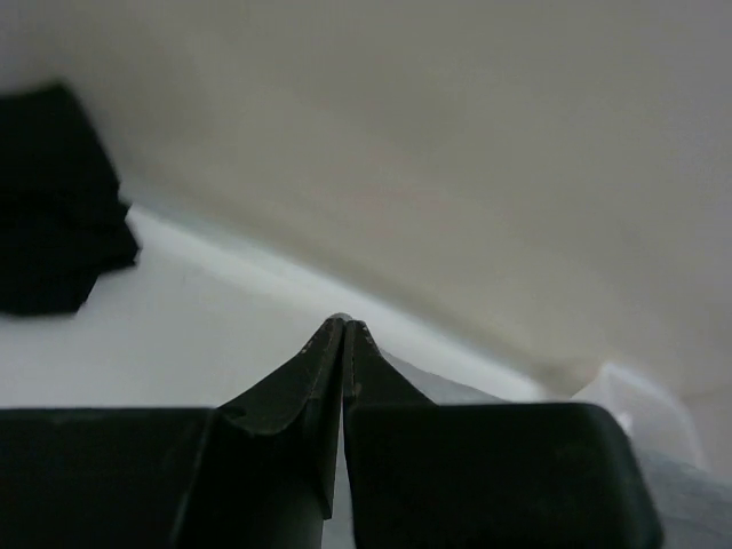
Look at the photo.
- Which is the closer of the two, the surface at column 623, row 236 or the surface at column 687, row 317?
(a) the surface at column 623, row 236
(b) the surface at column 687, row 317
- a
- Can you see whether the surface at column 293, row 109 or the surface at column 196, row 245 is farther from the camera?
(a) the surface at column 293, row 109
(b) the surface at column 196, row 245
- b
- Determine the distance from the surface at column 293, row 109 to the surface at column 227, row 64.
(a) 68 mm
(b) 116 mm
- a
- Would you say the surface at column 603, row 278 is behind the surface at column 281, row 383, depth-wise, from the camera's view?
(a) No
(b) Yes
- b
